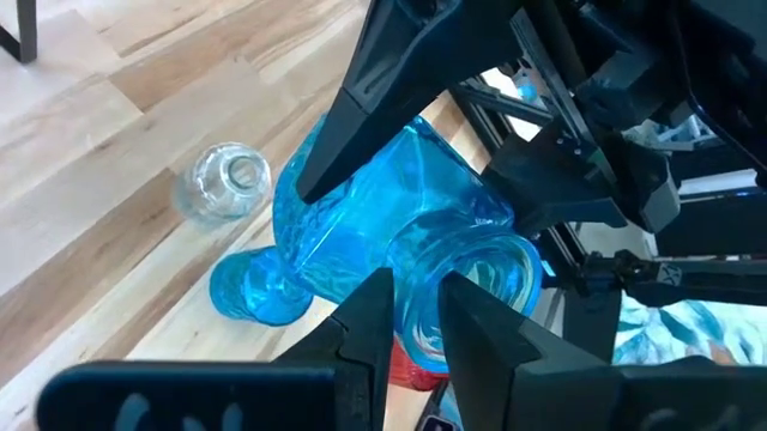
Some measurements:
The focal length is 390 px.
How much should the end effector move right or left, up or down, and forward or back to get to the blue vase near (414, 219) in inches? left: 0.1 inches, up: 0.6 inches, forward: 0.5 inches
